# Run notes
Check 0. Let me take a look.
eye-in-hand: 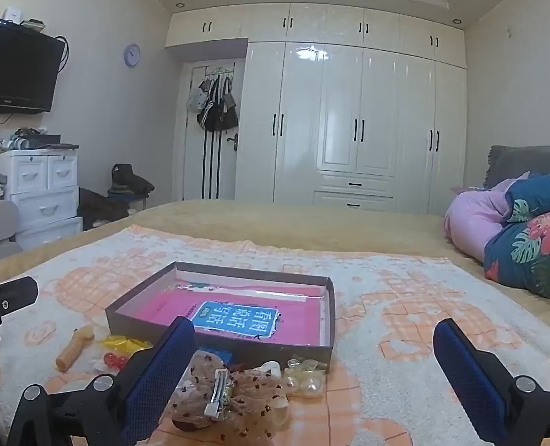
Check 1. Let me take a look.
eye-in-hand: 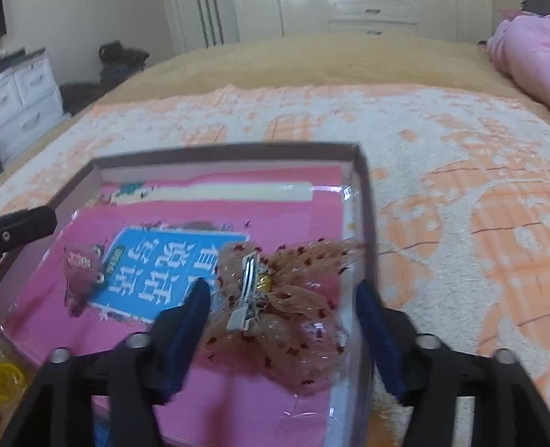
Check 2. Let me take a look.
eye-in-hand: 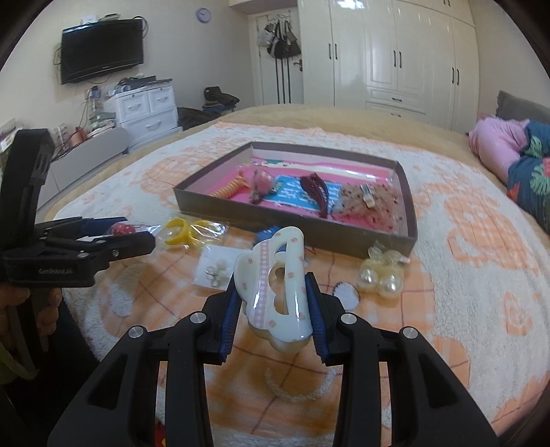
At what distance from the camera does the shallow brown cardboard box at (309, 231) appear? 0.21 metres
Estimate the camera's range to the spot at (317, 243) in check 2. 0.21 metres
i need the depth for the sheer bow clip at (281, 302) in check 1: 0.13 metres
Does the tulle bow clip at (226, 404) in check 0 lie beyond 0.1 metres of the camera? yes
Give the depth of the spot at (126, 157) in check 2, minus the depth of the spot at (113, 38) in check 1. -1.25 metres
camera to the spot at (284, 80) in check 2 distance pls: 2.72 metres
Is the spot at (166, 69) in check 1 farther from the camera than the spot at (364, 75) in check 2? no
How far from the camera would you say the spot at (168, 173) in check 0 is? 3.48 metres
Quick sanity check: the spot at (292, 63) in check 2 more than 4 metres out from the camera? no
